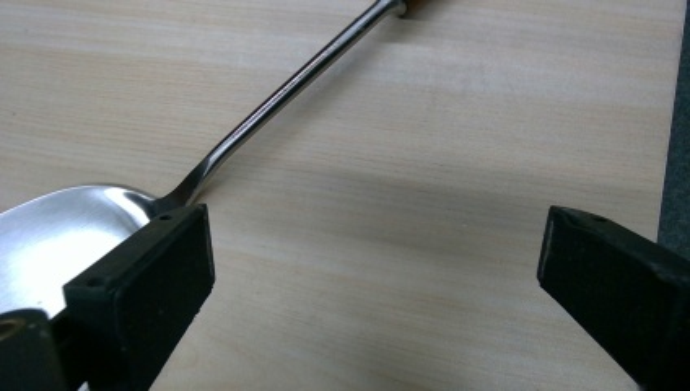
The z-distance from the camera to the spot at pixel column 591, row 370 is 133 mm.
The z-distance from the camera to the spot at pixel column 539, row 180 is 140 mm.
The z-distance from the camera to the spot at pixel column 531, row 168 is 141 mm.
The z-distance from the camera to the spot at pixel column 131, row 225 is 162 mm.
The z-distance from the camera to the spot at pixel column 314, row 127 is 156 mm.
The z-distance from the camera to the spot at pixel column 495, row 101 is 145 mm.
The vector from the spot at pixel column 591, row 370 to the spot at pixel column 495, row 101 has a length of 110 mm.
The camera is separated from the spot at pixel column 313, row 127 by 156 mm.
